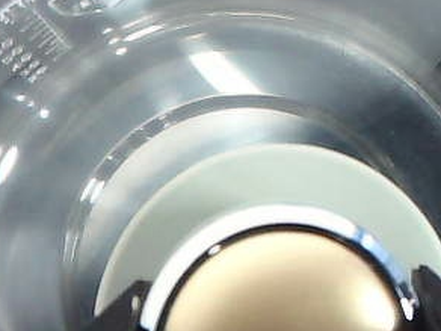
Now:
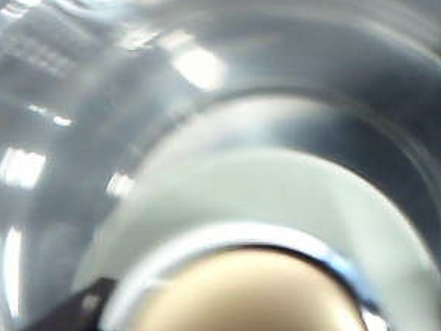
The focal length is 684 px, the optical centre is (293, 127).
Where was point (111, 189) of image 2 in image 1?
[78, 195]
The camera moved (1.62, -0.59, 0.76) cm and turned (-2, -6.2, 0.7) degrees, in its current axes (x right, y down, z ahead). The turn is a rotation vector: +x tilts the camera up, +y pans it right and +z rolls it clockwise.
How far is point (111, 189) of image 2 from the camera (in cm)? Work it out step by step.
Match in image 1: (78, 195)
Lens distortion: small
Corrected for the turn = (78, 195) rotated by (2, 6.2, -0.7) degrees = (158, 172)
Disparity in x = 158 - 111 = 47 px
Pixels from centre = 158 - 293 = -135 px
Depth = (focal length × move right - pixels from centre × move ahead) / disparity = (684 × 1.62 - (-135) × 0.76) / 47 = (1108.08 - (-102.6)) / 47 = 1210.68 / 47 = 25.8 cm
